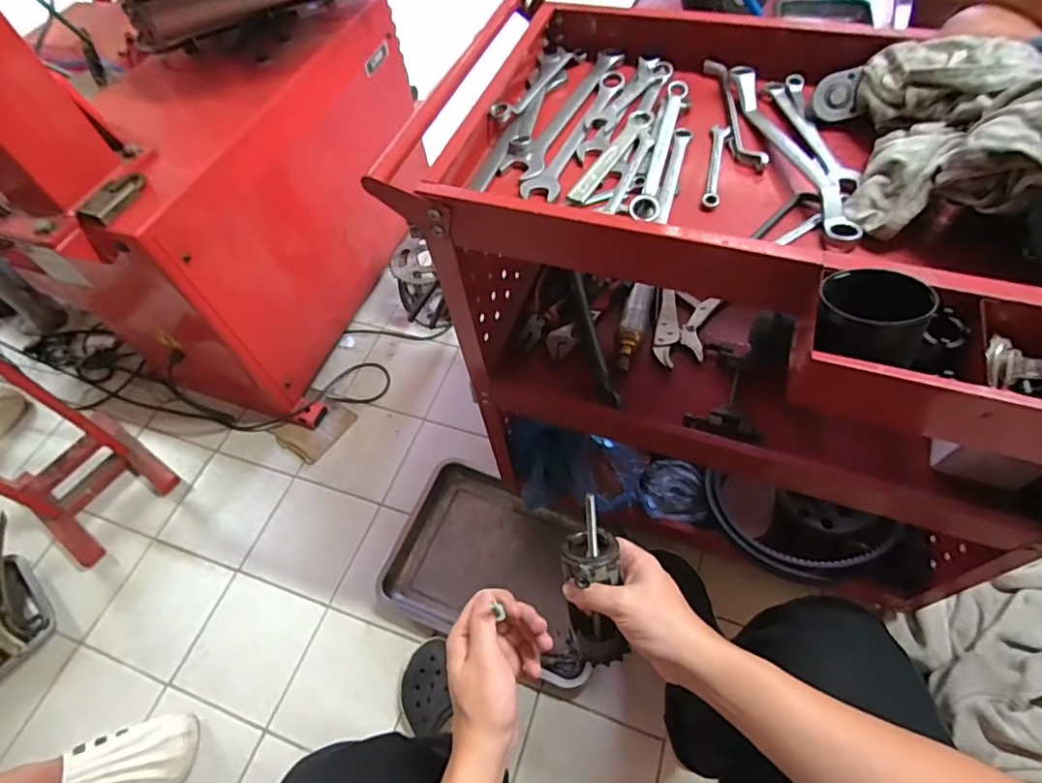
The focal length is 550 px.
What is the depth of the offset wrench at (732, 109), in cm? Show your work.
Opposite edges: (707, 59), (759, 172)
True size parallel to the image plane ≈ 12.9 cm
Size in the image = √((759 - 707)² + (172 - 59)²) = 124 px
Distance from the camera = focal length · true size / size in the image = 550 · 12.9 / 124 = 57.2 cm
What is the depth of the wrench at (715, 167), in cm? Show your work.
Opposite edges: (721, 126), (708, 210)
True size parallel to the image plane ≈ 8.4 cm
Size in the image = √((721 - 708)² + (210 - 126)²) = 85 px
Distance from the camera = focal length · true size / size in the image = 550 · 8.4 / 85 = 54.4 cm
